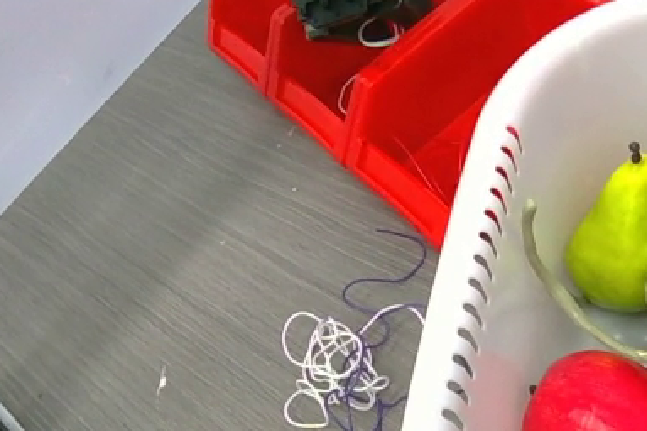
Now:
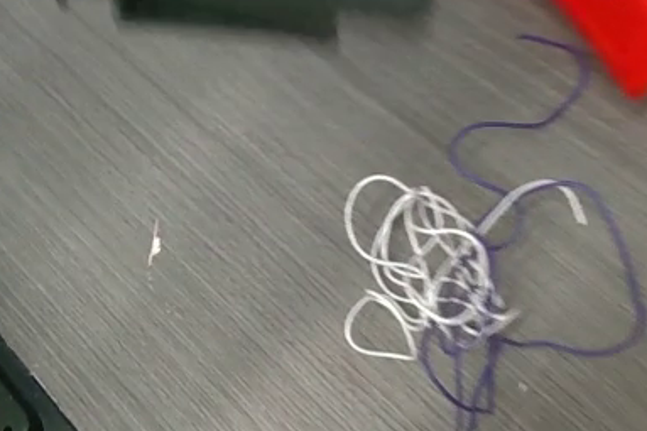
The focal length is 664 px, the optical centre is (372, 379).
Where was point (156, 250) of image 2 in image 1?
[162, 385]
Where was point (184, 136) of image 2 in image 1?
[185, 313]
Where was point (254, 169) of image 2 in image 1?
[228, 327]
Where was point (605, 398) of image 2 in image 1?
hidden
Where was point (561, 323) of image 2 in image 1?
hidden
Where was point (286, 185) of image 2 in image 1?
[248, 334]
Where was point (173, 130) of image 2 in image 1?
[177, 312]
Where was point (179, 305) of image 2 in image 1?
[176, 416]
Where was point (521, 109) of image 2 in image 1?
[389, 273]
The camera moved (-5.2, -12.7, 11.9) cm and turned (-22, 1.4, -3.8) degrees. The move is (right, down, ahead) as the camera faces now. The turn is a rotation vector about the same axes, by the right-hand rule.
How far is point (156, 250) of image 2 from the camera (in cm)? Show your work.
Match in image 1: (162, 385)
Lens distortion: small
Without the rotation = (162, 385) rotated by (22, -1.4, 3.8) degrees = (135, 100)
Shift in y = 100 - 250 = -150 px
Pixels from centre = 100 - 379 = -279 px
Depth = (focal length × move down - pixels from centre × move ahead) / shift = (664 × (-12.7) - (-279) × 11.9) / (-150) = (-8432.8 - (-3320.1)) / (-150) = -5112.7 / (-150) = 34.1 cm
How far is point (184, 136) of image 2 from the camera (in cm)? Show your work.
Match in image 1: (185, 313)
Lens distortion: small
Without the rotation = (185, 313) rotated by (22, -1.4, 3.8) degrees = (157, 14)
Shift in y = 14 - 136 = -122 px
Pixels from centre = 14 - 379 = -365 px
Depth = (focal length × move down - pixels from centre × move ahead) / shift = (664 × (-12.7) - (-365) × 11.9) / (-122) = (-8432.8 - (-4343.5)) / (-122) = -4089.3 / (-122) = 33.5 cm
